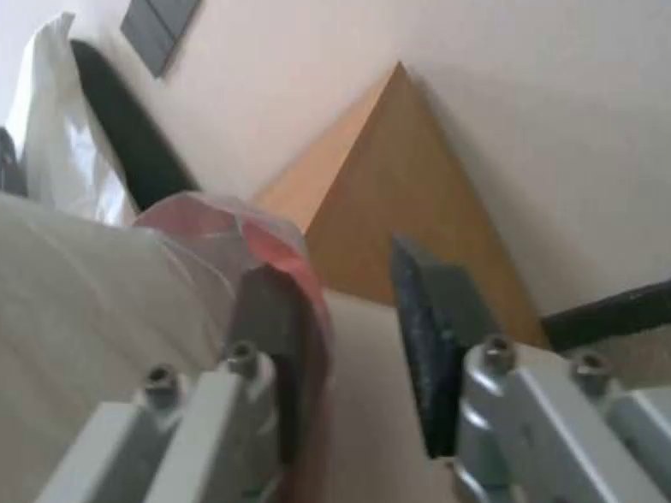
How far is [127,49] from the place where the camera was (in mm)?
746

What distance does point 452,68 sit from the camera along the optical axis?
1.833 ft

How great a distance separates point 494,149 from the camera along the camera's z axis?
592 millimetres

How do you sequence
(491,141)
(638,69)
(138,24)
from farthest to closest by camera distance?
(138,24) > (491,141) > (638,69)

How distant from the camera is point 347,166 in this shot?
0.43 m

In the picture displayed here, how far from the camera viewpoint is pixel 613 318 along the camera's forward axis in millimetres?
641

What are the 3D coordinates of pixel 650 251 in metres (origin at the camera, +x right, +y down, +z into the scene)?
(0.425, 0.001, 0.582)

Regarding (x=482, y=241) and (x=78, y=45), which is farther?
(x=78, y=45)

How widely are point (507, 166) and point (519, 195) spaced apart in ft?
0.13

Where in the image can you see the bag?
(275, 243)

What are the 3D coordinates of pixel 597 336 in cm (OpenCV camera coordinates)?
(40.4, 9.9, 66.1)

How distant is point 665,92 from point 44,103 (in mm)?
926

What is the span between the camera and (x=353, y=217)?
41.7cm

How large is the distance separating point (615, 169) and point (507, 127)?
13.6 centimetres

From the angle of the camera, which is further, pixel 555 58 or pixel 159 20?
pixel 159 20

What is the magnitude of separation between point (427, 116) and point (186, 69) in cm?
42.7

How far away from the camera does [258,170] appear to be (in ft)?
2.52

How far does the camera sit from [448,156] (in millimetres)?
593
